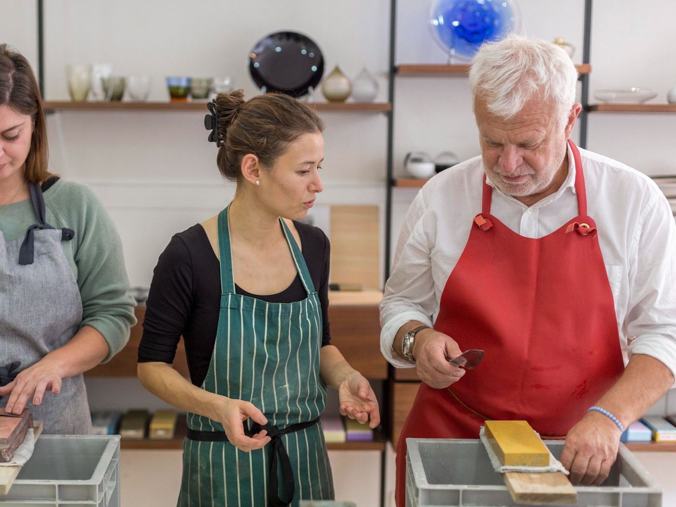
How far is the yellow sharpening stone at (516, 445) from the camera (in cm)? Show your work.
Endpoints: (485, 421), (548, 464)
True span ≈ 12.0 cm
Span in pixels = √((548 - 485)² + (464 - 421)²) = 76 px
Focal length ≈ 740 px
Distance from the camera = focal length × true span / span in pixels = 740 × 12.0 / 76 = 116.8 cm
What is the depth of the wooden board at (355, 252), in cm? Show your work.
Endpoints: (355, 205), (355, 284)
True span ≈ 36.4 cm
Span in pixels = 284 - 205 = 79 px
Distance from the camera = focal length × true span / span in pixels = 740 × 36.4 / 79 = 341.0 cm
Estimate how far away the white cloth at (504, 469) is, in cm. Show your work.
Endpoints: (479, 437), (569, 473)
True span ≈ 14.7 cm
Span in pixels = √((569 - 479)² + (473 - 437)²) = 97 px
Distance from the camera = focal length × true span / span in pixels = 740 × 14.7 / 97 = 112.1 cm
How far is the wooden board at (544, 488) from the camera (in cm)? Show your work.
Endpoints: (507, 489), (575, 489)
True span ≈ 9.7 cm
Span in pixels = 575 - 507 = 68 px
Distance from the camera = focal length × true span / span in pixels = 740 × 9.7 / 68 = 105.6 cm
